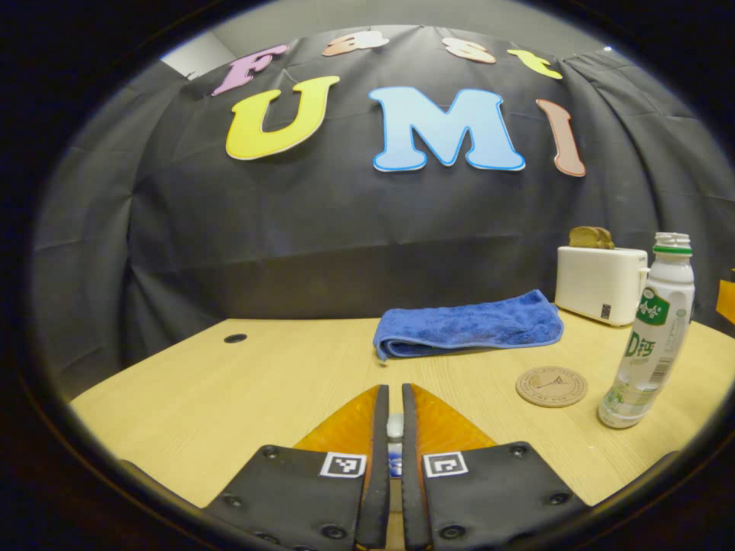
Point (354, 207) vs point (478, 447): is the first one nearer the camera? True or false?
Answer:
false
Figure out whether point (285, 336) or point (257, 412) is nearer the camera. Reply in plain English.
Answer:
The closer one is point (257, 412).
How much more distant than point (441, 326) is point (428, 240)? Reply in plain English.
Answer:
Close to 15.7 cm.
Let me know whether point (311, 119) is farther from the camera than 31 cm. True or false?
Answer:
true
